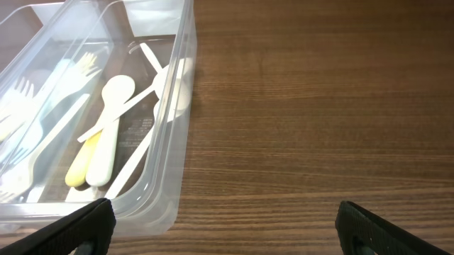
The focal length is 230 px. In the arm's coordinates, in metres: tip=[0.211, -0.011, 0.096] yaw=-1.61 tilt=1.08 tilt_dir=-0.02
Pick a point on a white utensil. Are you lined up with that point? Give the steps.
White utensil: at (118, 88)
Spot straight below the gripper: (229, 253)
Offset right in the picture ≈ -0.142 m
Offset up in the picture ≈ 0.189 m
Picture right, in the arm's axes = (cos(yaw), sin(yaw)) = (cos(-1.61), sin(-1.61)) = (-0.039, -0.999)
Picture up, in the arm's axes = (-sin(yaw), cos(yaw)) = (0.999, -0.039)
Move = offset right · picture right + offset up · picture up = -0.142 · (-0.039, -0.999) + 0.189 · (0.999, -0.039) = (0.194, 0.134) m
New position = tip + move = (0.211, -0.011) + (0.194, 0.134) = (0.405, 0.123) m
Distance to move = √(0.194² + 0.134²) = 0.236 m
Lined up (within 0.02 m)? 0.236 ≥ 0.02, so no
